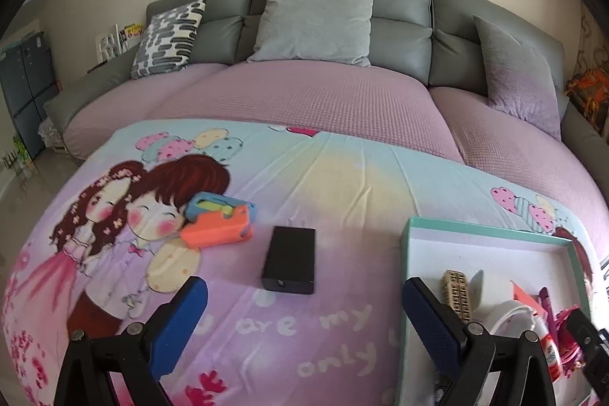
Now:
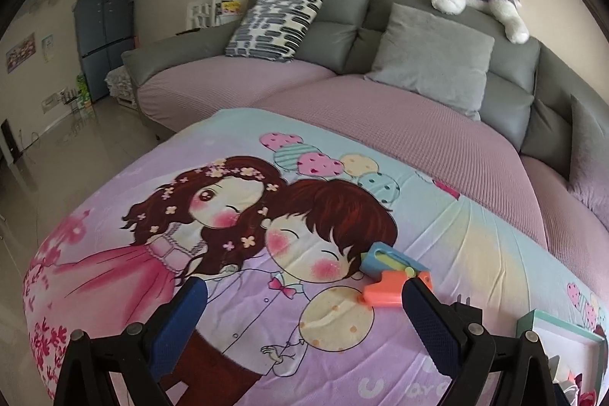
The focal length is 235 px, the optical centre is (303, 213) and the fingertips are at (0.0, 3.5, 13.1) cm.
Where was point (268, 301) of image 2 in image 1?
[127, 262]
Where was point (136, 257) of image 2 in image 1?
[57, 260]
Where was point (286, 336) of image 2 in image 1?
[137, 286]
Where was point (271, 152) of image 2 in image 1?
[141, 152]
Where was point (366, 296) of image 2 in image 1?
[184, 239]
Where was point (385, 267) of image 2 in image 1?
[202, 210]
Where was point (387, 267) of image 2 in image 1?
[205, 210]
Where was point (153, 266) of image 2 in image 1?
[66, 262]
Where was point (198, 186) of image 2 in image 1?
[91, 195]
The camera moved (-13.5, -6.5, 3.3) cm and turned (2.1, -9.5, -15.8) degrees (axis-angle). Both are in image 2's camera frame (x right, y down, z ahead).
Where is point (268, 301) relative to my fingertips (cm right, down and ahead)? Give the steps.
Same point in image 1: (127, 262)
Lens distortion: too large to triangulate
Estimated depth ≈ 19.6 cm
Right of the camera ≈ -3.1 cm
Down from the camera ≈ 7.8 cm
Offset = (right, down, depth) - fingertips = (-3.1, 7.8, 19.6) - (0.0, 3.5, 13.1) = (-3.1, 4.3, 6.5) cm
Between the fingers? no
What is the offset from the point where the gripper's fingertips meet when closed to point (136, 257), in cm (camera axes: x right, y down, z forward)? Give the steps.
Same point in image 1: (57, 260)
Lens distortion: too large to triangulate
Estimated depth ≈ 20.5 cm
Right of the camera ≈ -18.1 cm
Down from the camera ≈ 4.8 cm
Offset = (right, down, depth) - fingertips = (-18.1, 4.8, 20.5) - (0.0, 3.5, 13.1) = (-18.1, 1.3, 7.4) cm
Between the fingers? no
